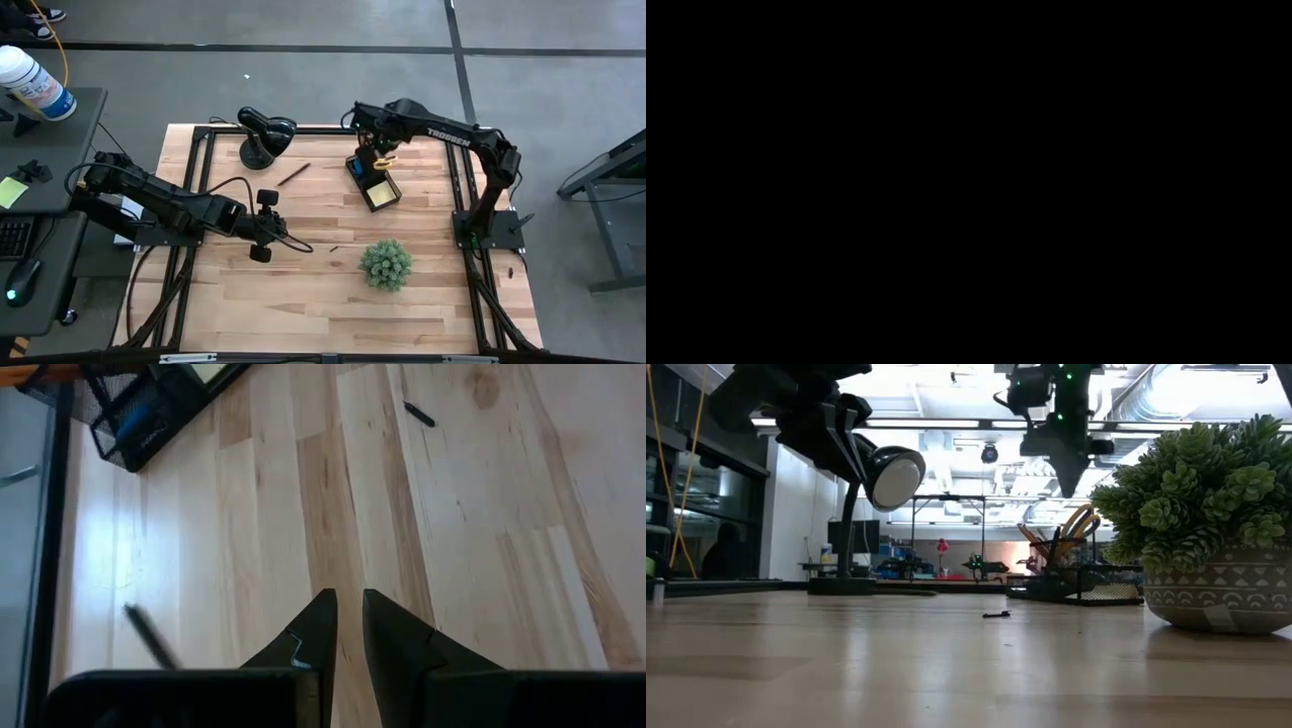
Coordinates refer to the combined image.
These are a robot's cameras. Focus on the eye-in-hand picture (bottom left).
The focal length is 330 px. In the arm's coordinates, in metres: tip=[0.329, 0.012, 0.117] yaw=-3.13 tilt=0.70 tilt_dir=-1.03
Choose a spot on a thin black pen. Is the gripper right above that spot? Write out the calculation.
Thin black pen: pixel (149, 636)
Where the gripper would land: (413, 616)
Gap right in the picture: about -0.244 m
Gap up in the picture: about -0.013 m
Picture right, in the arm's axes = (cos(yaw), sin(yaw)) = (cos(-3.13), sin(-3.13)) = (-1.000, -0.012)
Picture up, in the arm's axes = (-sin(yaw), cos(yaw)) = (0.012, -1.000)
Move = gap right * picture right + gap up * picture up = -0.244 * (-1.000, -0.012) + (-0.013) * (0.012, -1.000) = (0.244, 0.016) m
New position = tip + move = (0.329, 0.012) + (0.244, 0.016) = (0.573, 0.028) m
Distance to move = sqrt(0.244^2 + 0.016^2) = 0.245 m
Lined up (within 0.02 m)? 0.245 >= 0.02, so no
